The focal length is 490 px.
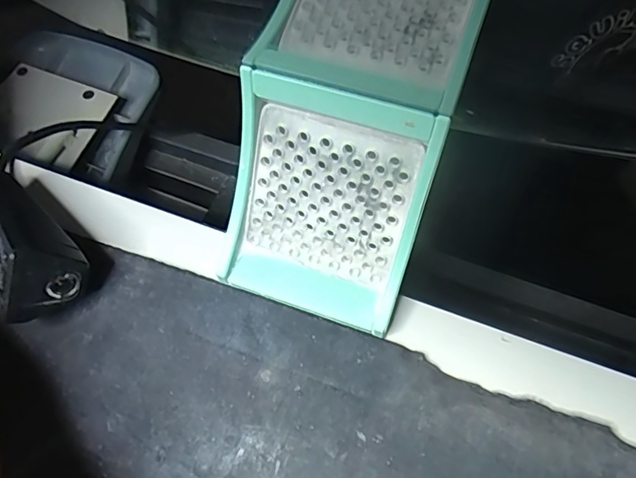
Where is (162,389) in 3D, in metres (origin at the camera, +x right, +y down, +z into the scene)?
(-0.062, 0.060, 0.196)

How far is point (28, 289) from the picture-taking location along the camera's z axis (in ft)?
0.60

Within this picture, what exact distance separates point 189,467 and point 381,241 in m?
0.11

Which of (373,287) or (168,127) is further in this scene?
(168,127)

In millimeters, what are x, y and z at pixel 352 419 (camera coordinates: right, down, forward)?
(13, 69, 188)

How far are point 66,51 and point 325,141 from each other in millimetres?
317

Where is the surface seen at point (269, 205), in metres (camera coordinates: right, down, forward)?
(-0.020, -0.014, 0.204)

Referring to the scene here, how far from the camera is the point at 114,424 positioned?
19.2 centimetres

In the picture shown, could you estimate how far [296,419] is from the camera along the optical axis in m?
0.19

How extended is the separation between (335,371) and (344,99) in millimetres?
104

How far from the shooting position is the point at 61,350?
0.672 feet

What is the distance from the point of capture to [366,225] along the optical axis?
7.66 inches

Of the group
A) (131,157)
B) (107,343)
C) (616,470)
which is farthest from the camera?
(131,157)

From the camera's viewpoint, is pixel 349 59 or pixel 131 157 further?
pixel 131 157

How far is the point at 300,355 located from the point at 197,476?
5.8cm

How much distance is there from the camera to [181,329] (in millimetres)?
206

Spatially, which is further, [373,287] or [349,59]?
[373,287]

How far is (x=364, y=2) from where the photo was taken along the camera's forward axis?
18.7cm

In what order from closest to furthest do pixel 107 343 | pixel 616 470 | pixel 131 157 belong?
pixel 616 470 → pixel 107 343 → pixel 131 157

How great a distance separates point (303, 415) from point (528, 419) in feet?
0.28

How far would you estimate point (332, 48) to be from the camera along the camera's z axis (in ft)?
0.60

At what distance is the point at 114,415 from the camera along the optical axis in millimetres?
193
